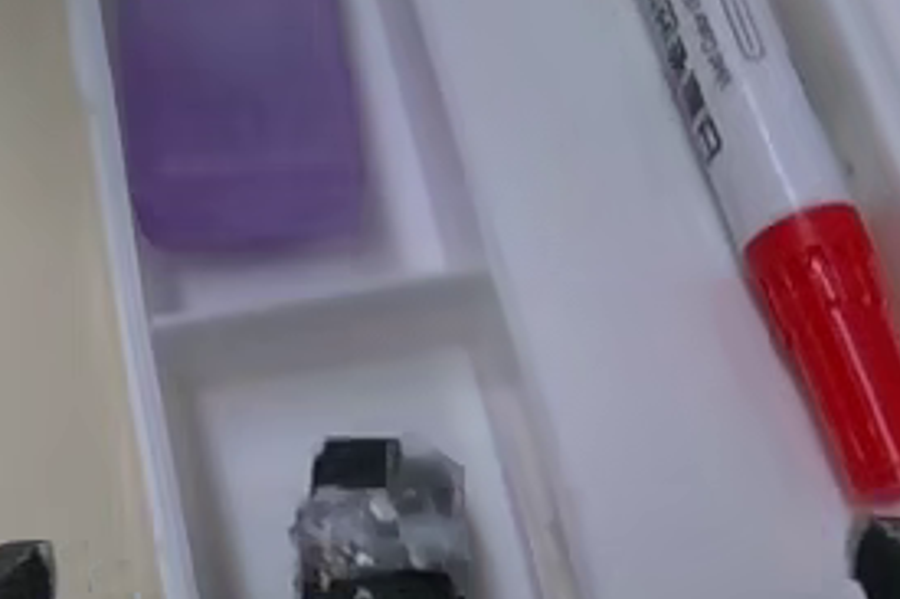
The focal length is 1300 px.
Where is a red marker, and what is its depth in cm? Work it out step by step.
Pixel: (767, 158)
Edge pixels: (674, 91), (783, 46)
Size in the image = sqrt((783 - 674)^2 + (91 - 46)^2) = 118 px
Actual size ≈ 1.3 cm
Depth = focal length * actual size / size in the image = 1300 * 1.3 / 118 = 14.3 cm
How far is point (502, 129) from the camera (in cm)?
15.4
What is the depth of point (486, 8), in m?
0.16
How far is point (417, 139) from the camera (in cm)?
15.3
